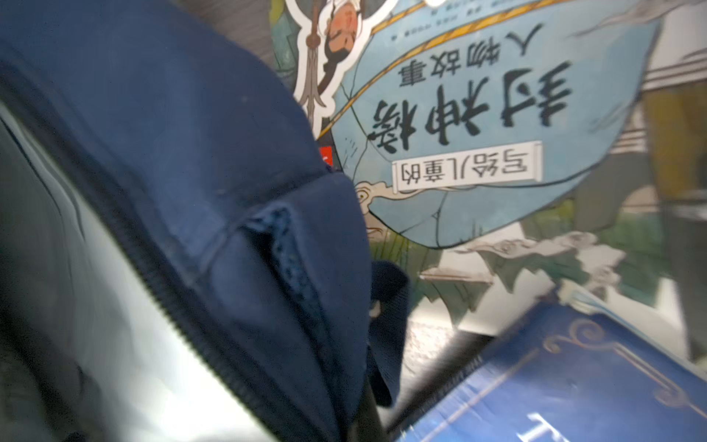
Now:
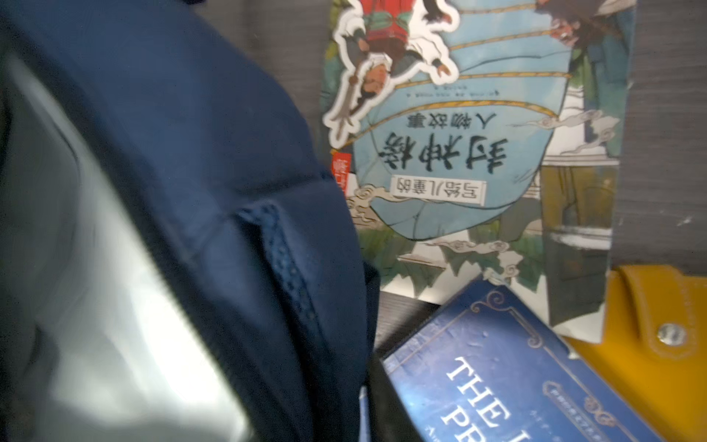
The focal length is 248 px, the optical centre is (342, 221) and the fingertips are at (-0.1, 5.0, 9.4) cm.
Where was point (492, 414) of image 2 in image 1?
out of view
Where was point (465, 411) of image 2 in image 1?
out of view
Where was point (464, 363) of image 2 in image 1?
[544, 423]
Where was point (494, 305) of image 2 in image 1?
[585, 341]
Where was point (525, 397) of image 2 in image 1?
out of view
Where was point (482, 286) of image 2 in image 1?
[560, 313]
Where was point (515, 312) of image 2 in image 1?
[625, 350]
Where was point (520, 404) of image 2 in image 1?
out of view
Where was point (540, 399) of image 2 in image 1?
out of view
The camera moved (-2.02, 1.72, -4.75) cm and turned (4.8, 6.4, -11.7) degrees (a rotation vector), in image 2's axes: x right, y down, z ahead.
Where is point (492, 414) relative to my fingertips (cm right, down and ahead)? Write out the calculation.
Match in image 1: out of view, so can't triangulate
Estimated depth ≈ 13.1 cm
Right of the camera ≈ 8.0 cm
Down from the camera ≈ 9.6 cm
Offset = (right, down, depth) − fingertips = (8.0, 9.6, 13.1) − (-0.1, 5.0, 9.4) = (8.1, 4.6, 3.7) cm
Would the fingertips close on that exact spot? no
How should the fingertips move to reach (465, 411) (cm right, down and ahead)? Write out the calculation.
Match in image 1: out of view, so can't triangulate
Estimated depth ≈ 13.5 cm
Right of the camera ≈ 6.7 cm
Down from the camera ≈ 9.7 cm
Offset = (right, down, depth) − fingertips = (6.7, 9.7, 13.5) − (-0.1, 5.0, 9.4) = (6.8, 4.7, 4.1) cm
Would the fingertips close on that exact spot? no
